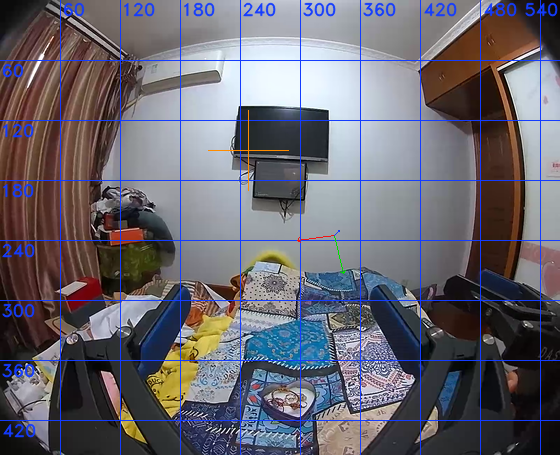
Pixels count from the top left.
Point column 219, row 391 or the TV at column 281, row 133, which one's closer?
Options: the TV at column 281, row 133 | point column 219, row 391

point column 219, row 391

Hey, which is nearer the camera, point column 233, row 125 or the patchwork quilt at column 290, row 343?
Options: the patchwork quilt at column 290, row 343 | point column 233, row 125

the patchwork quilt at column 290, row 343

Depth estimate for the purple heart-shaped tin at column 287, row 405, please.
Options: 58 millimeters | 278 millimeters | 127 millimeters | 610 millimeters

278 millimeters

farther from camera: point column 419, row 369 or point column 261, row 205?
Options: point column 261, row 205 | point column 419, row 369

point column 261, row 205

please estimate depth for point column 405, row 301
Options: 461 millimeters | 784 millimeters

784 millimeters

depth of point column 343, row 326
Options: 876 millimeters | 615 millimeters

615 millimeters

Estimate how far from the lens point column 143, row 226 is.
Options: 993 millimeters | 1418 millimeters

1418 millimeters

